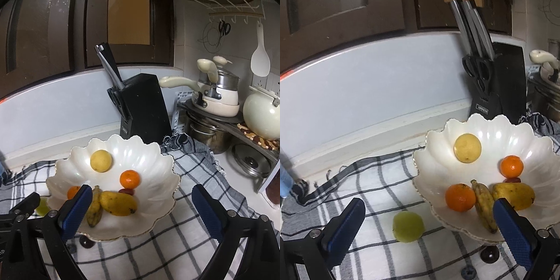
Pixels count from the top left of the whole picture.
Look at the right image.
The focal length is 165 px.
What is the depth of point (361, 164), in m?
0.343
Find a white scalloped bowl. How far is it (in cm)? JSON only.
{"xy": [551, 186], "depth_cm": 23.8}
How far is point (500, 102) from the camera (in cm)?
33.4
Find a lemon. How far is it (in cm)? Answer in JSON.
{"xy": [467, 148], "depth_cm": 30.4}
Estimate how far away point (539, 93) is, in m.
0.396
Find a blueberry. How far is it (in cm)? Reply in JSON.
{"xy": [468, 272], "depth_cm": 17.5}
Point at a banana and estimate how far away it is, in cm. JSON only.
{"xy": [484, 207], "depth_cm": 22.9}
